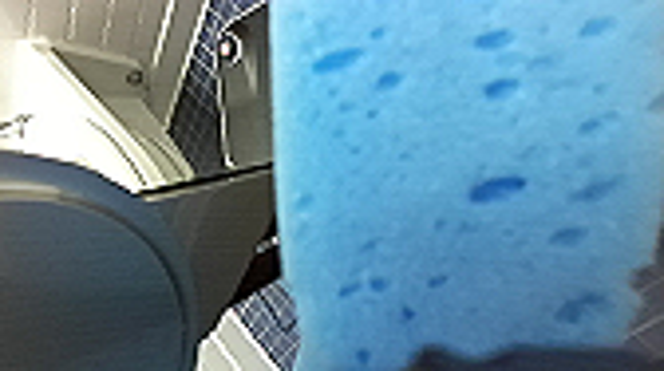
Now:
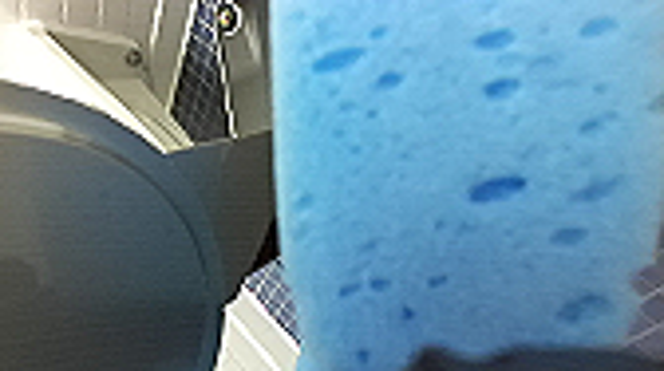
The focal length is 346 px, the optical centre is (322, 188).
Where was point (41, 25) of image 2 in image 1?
[46, 42]
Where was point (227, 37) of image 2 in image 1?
[226, 67]
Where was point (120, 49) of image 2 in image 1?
[123, 69]
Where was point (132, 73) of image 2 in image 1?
[132, 92]
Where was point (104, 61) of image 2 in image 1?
[106, 80]
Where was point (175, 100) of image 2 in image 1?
[172, 121]
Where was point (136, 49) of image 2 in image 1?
[138, 69]
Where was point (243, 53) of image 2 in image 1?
[240, 82]
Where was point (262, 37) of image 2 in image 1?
[260, 68]
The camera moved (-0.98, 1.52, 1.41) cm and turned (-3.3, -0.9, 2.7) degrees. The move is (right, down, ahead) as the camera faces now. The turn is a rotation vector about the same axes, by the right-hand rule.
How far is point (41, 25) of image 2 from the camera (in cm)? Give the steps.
Same point in image 1: (46, 42)
Lens distortion: small
Corrected for the turn = (46, 42) rotated by (3.3, 0.9, -2.7) degrees = (41, 33)
Parallax in y = 33 - 25 = 8 px, too small to triangulate
Estimated depth: about 75.0 cm
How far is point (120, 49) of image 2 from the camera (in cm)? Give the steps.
Same point in image 1: (123, 69)
Lens distortion: small
Corrected for the turn = (123, 69) rotated by (3.3, 0.9, -2.7) degrees = (120, 57)
Parallax in y = 57 - 49 = 8 px, too small to triangulate
Estimated depth: about 86.8 cm
